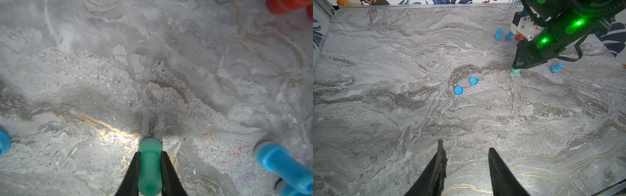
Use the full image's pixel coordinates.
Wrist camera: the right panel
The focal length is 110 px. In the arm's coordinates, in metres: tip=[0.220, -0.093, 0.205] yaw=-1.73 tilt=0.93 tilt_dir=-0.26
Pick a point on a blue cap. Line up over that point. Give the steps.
Blue cap: at (473, 80)
Spot straight below the gripper: (457, 151)
Gap right in the picture ≈ 0.045 m
Gap up in the picture ≈ 0.188 m
Picture right, in the arm's axes = (cos(yaw), sin(yaw)) = (cos(-1.73), sin(-1.73)) = (-0.159, -0.987)
Picture up, in the arm's axes = (-sin(yaw), cos(yaw)) = (0.987, -0.159)
Move = gap right × picture right + gap up × picture up = 0.045 × (-0.159, -0.987) + 0.188 × (0.987, -0.159) = (0.178, -0.074) m
New position = tip + move = (0.220, -0.093) + (0.178, -0.074) = (0.398, -0.167) m
Distance to move = √(0.178² + (-0.074)²) = 0.193 m
Lined up before moving (within 0.02 m)? 0.193 ≥ 0.02, so no
